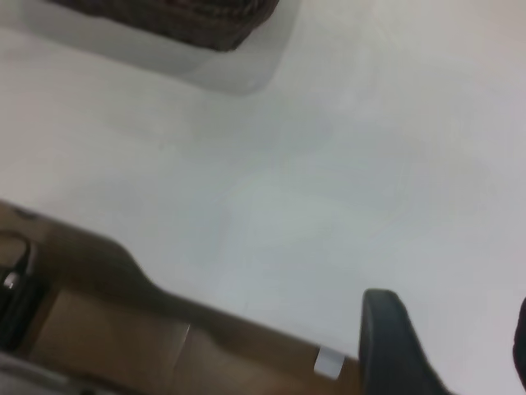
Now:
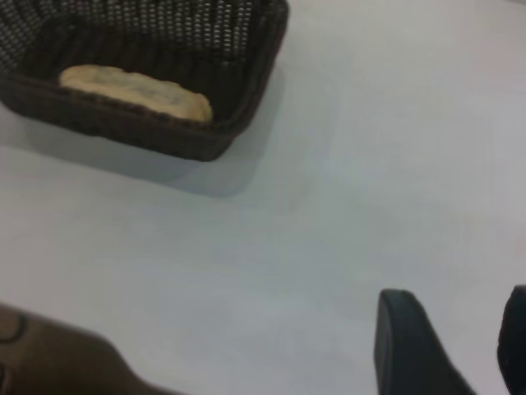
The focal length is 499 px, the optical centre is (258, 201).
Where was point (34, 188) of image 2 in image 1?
[34, 76]
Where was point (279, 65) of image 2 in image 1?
out of view
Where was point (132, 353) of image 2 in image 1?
[144, 257]
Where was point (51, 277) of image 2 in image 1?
[58, 175]
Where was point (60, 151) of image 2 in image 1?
[61, 33]
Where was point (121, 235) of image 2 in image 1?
[130, 133]
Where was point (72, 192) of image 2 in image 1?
[76, 81]
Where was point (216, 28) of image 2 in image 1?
out of view
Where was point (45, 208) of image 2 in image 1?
[48, 99]
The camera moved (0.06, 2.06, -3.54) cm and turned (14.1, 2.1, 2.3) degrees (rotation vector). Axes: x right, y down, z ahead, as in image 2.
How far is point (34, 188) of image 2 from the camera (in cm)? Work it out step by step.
In image 1: (34, 76)
Lens distortion: small
With the camera's turn undone = (34, 76) rotated by (-14.1, -2.1, -2.3) degrees = (16, 210)
Parallax in y = 210 − 188 = 22 px
Pixels from centre = 210 − 201 = 9 px
Depth = (focal length × move down − pixels from centre × move ahead) ÷ parallax = (499 × 2.06 − 9 × (-3.54)) ÷ 22 = (1027.94 − (-31.86)) ÷ 22 = 1059.8 ÷ 22 = 48.2 cm
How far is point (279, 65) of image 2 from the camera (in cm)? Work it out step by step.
In image 1: out of view, so can't triangulate
Depth by eye ≈ 58.9 cm
